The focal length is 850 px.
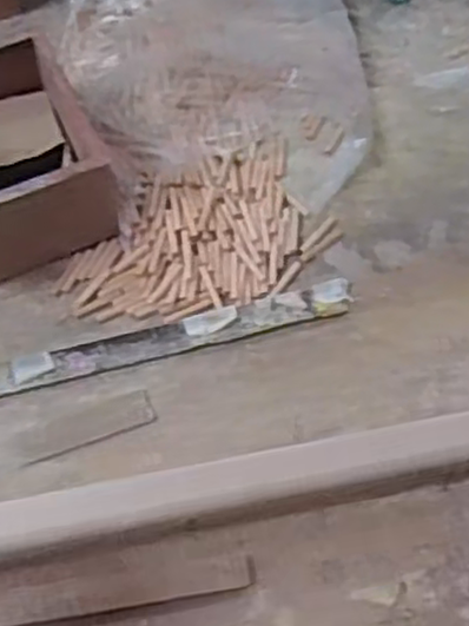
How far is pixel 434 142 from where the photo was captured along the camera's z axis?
701 mm

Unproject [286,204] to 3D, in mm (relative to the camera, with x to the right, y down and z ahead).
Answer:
(40, -82, 669)

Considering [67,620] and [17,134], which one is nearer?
[67,620]

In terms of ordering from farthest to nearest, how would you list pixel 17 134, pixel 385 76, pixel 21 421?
pixel 385 76, pixel 17 134, pixel 21 421

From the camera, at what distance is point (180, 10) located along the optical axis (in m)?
0.749

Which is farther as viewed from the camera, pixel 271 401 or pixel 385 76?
pixel 385 76

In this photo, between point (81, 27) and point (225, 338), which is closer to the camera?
point (225, 338)

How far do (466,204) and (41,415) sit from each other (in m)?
0.363

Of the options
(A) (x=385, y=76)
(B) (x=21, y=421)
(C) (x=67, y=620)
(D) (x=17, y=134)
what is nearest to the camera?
(C) (x=67, y=620)

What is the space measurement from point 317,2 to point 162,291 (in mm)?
298

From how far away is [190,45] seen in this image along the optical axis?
28.73 inches

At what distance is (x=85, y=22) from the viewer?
75.4 cm

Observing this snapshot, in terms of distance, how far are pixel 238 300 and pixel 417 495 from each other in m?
0.190

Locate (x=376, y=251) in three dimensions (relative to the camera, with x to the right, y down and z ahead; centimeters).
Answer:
(10.8, -4.6, 66.1)

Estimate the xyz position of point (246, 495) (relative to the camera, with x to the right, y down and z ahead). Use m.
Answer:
(0.008, 0.124, 0.567)

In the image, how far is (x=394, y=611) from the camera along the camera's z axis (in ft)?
1.750

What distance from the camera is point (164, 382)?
0.600m

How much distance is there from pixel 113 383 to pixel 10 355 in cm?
7.8

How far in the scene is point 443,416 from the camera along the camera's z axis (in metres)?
0.599

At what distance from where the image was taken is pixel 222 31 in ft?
2.415

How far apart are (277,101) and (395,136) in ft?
0.326

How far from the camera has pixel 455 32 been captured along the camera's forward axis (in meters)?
0.775

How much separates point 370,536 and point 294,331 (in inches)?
6.22
